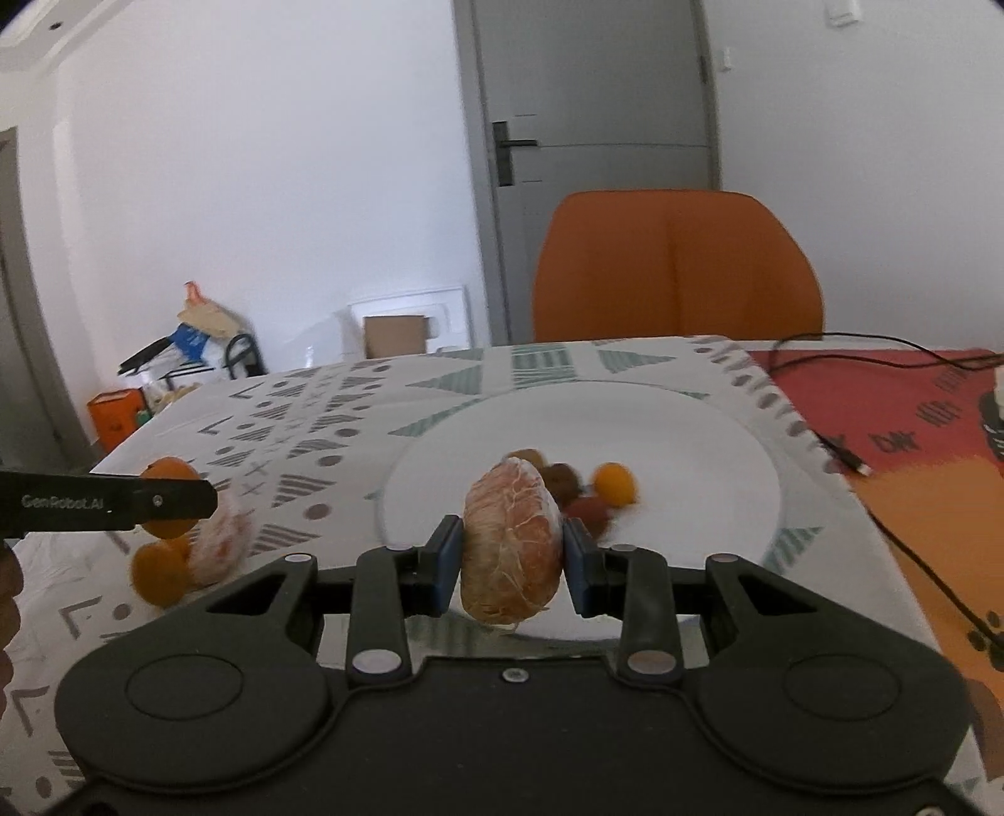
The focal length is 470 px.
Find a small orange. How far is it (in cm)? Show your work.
Location: (615, 486)
Edge pixels: (608, 462), (620, 507)
Size in the image = sqrt((620 - 608)^2 + (507 - 462)^2) = 47 px
True size ≈ 2.5 cm
Distance from the camera = focal length * true size / size in the image = 470 * 2.5 / 47 = 25.0 cm
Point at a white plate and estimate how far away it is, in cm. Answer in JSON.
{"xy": [709, 488], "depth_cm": 23.7}
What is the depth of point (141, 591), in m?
0.19
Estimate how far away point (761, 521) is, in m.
0.19
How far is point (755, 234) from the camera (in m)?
0.65
